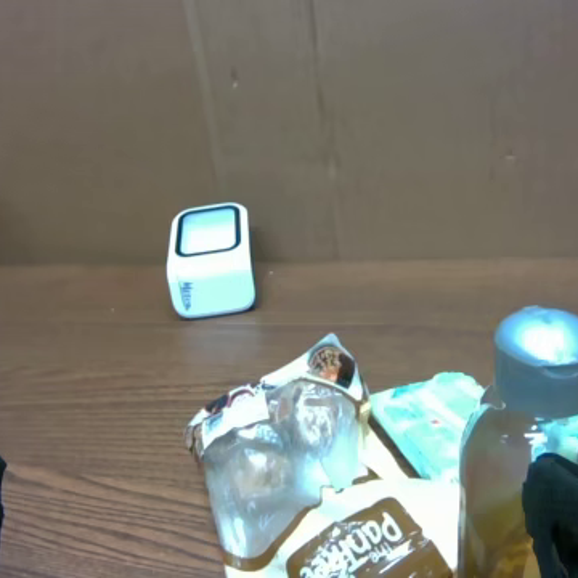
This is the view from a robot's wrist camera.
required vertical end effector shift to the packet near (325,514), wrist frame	14.8 cm down
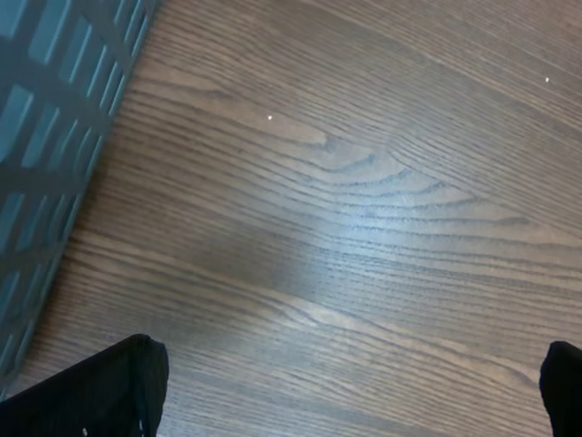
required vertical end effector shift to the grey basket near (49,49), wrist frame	6.6 cm up
